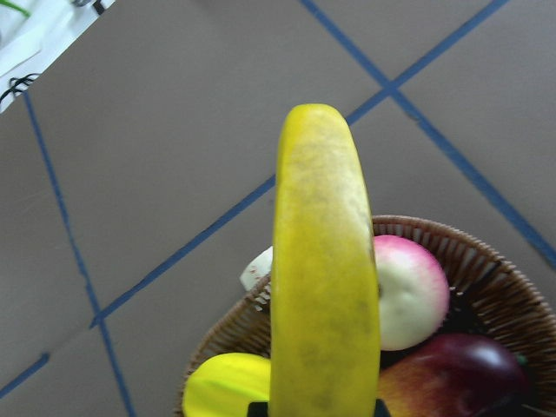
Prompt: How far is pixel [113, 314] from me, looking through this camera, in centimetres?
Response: 46.1 cm.

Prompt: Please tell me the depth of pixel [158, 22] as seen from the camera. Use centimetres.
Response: 55.3 cm.

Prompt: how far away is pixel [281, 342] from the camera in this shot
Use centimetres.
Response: 10.4 cm.

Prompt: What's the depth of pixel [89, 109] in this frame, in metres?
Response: 0.568 m.

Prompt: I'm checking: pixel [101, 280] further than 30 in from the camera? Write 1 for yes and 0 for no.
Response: 0

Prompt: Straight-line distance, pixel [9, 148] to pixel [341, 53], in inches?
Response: 21.1 in.

